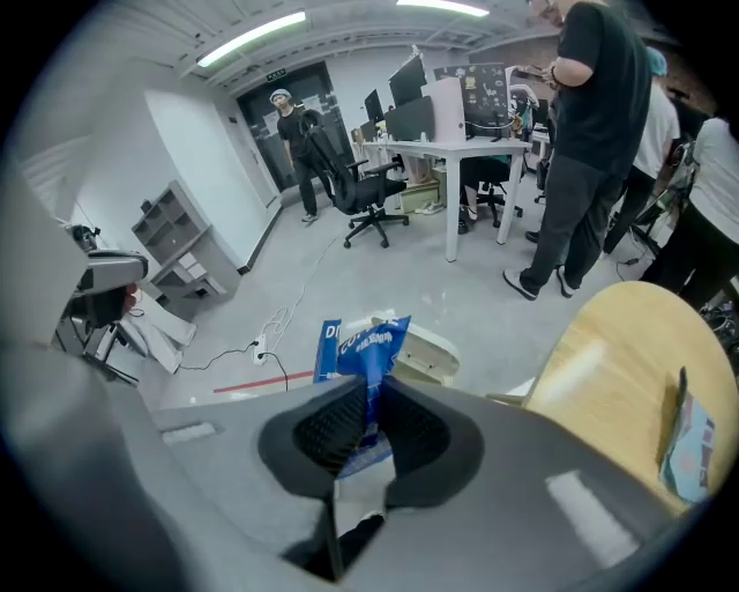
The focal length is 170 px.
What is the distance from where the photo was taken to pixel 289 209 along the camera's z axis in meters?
3.16

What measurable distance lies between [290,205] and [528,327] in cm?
428.1

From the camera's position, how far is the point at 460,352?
0.80 m

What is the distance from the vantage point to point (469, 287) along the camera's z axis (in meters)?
1.02

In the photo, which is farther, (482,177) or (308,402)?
(482,177)

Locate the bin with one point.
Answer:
(426,348)

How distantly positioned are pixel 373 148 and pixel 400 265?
1791 mm

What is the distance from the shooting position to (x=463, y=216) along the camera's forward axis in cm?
124.8

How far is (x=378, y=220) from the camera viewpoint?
161.0cm

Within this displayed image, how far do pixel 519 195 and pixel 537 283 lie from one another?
172.9 cm

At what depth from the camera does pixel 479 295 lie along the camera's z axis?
96.4 cm

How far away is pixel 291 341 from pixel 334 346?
1.12 metres

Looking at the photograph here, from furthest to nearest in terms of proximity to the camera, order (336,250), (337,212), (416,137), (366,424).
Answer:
(337,212) → (336,250) → (416,137) → (366,424)

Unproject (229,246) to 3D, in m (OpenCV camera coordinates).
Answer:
(-1.647, -0.505, 1.616)

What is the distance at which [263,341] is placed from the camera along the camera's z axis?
109.4cm

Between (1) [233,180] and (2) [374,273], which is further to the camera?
(1) [233,180]

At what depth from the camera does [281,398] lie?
65 millimetres

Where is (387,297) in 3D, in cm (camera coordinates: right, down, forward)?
(8.5, 4.1, 112.8)
